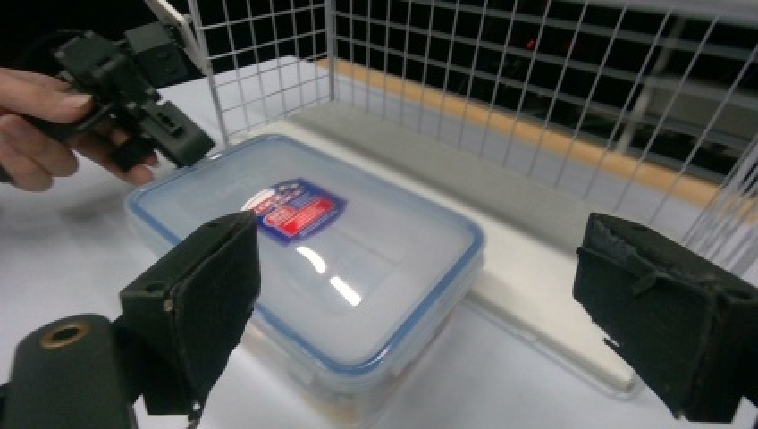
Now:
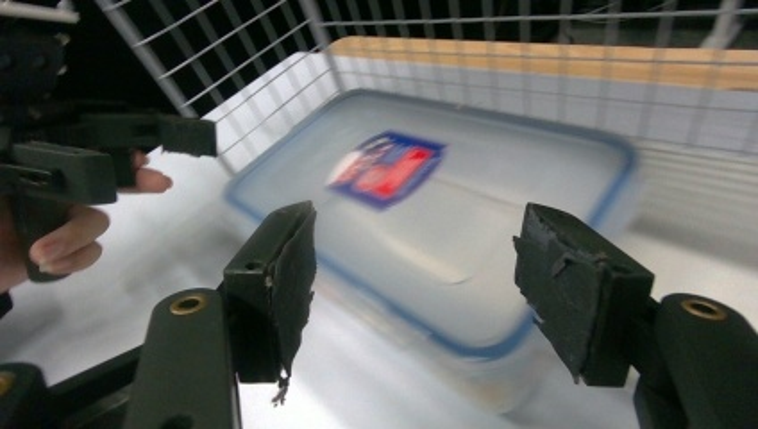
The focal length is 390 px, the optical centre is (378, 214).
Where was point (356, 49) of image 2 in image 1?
[347, 69]
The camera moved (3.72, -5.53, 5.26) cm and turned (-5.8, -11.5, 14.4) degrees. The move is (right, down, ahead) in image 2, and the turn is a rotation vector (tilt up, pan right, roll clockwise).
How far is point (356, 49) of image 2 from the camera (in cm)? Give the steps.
Same point in image 1: (347, 69)
Lens distortion: small
Without the rotation = (347, 69) rotated by (5.8, 11.5, -14.4) degrees = (383, 26)
Disparity in x = 383 − 356 = 27 px
Pixels from centre = 383 − 378 = 5 px
Depth = (focal length × move right − pixels from centre × move ahead) / disparity = (390 × 3.72 − 5 × 5.26) / 27 = (1450.8 − 26.3) / 27 = 1424.5 / 27 = 52.8 cm
